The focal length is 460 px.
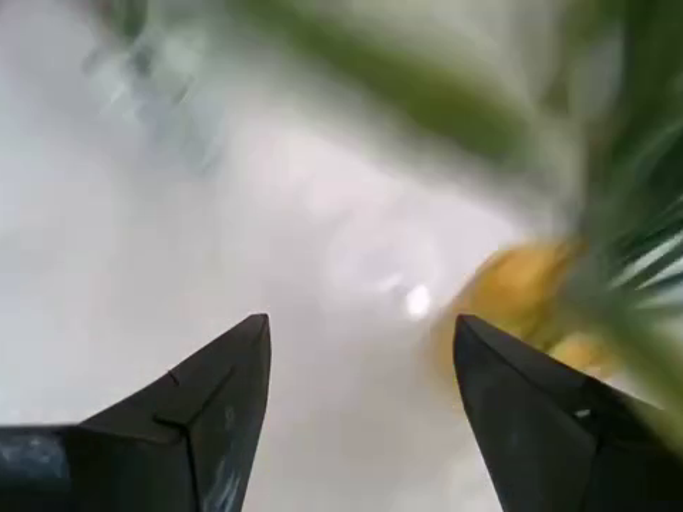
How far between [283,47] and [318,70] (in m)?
0.04

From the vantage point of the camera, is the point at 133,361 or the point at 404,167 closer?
the point at 133,361

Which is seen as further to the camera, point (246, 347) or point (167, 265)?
point (167, 265)

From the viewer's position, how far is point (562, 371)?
7.7 cm

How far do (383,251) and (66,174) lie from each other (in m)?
0.23

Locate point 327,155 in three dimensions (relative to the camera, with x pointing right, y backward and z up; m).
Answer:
(-0.010, -0.326, 0.071)

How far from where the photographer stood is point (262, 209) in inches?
12.14

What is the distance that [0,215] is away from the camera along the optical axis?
30.2cm

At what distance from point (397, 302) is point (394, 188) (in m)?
0.08

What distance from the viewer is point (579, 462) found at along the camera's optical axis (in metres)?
0.06

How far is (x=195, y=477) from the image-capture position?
6.0 cm

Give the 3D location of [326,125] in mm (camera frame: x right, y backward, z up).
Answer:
(-11, -336, 95)

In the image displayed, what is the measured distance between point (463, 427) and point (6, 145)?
0.36m

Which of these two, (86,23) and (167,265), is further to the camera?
(86,23)

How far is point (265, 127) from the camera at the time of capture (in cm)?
33.4

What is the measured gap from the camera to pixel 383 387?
0.27 meters

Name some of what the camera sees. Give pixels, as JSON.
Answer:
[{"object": "yellow vase", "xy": [522, 290]}]

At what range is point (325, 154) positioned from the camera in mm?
326
